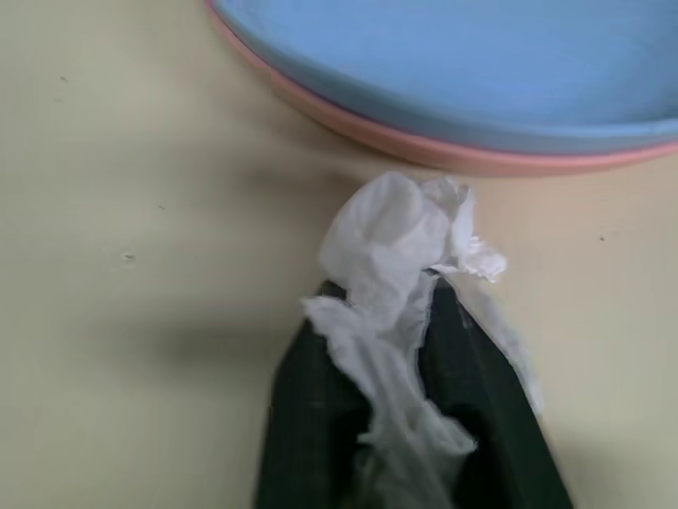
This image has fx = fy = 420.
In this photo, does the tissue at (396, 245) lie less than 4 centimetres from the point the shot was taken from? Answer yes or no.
no
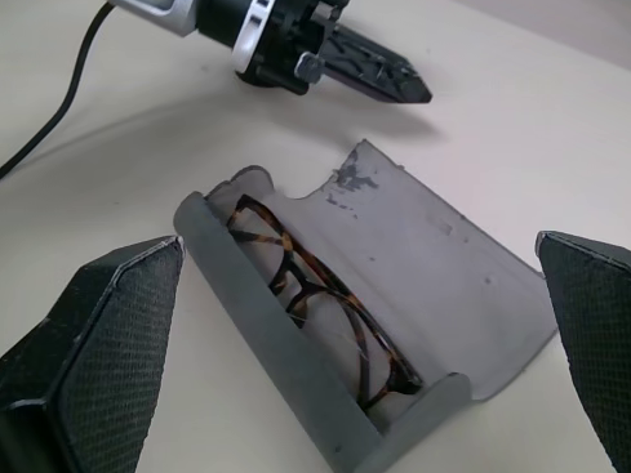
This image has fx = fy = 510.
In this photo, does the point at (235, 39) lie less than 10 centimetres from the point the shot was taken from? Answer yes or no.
no
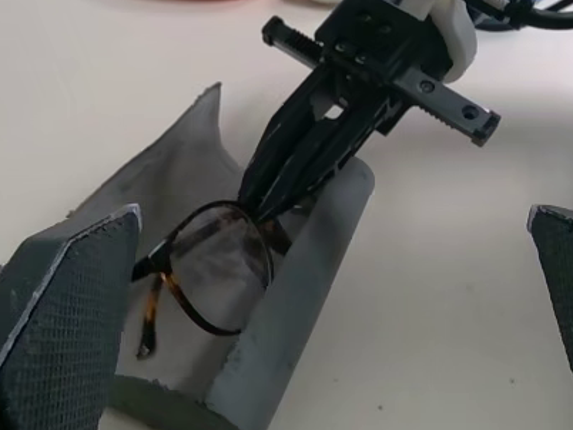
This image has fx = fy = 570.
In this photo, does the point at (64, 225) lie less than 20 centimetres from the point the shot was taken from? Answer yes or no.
yes
